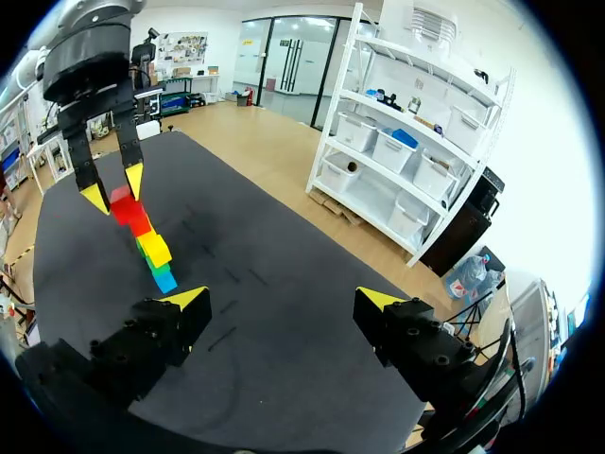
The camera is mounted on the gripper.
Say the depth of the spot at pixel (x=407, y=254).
roughly 144.3 centimeters

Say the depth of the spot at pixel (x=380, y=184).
roughly 174.0 centimeters

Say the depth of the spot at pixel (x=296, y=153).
roughly 227.9 centimeters

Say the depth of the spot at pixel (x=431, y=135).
roughly 91.7 centimeters

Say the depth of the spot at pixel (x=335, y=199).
roughly 169.2 centimeters

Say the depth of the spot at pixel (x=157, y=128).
roughly 167.7 centimeters

